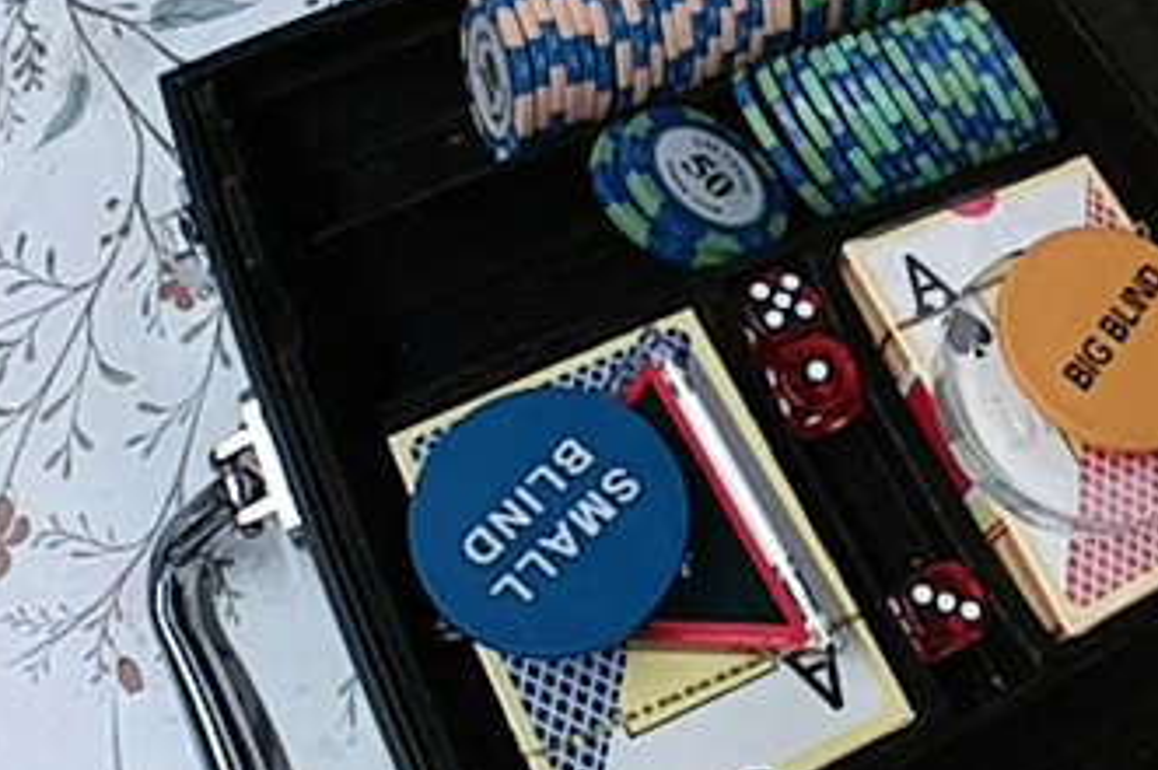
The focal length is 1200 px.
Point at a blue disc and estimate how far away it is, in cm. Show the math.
Pixel: (554, 502)
Endpoints: (411, 523), (687, 523)
Size in the image = 687 − 411 = 276 px
Real size ≈ 4.7 cm
Depth = focal length × real size / size in the image = 1200 × 4.7 / 276 = 20.4 cm
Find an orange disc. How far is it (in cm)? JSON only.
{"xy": [1114, 344], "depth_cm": 21.9}
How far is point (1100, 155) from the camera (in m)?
0.252
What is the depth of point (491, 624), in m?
0.194
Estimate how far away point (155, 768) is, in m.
0.220
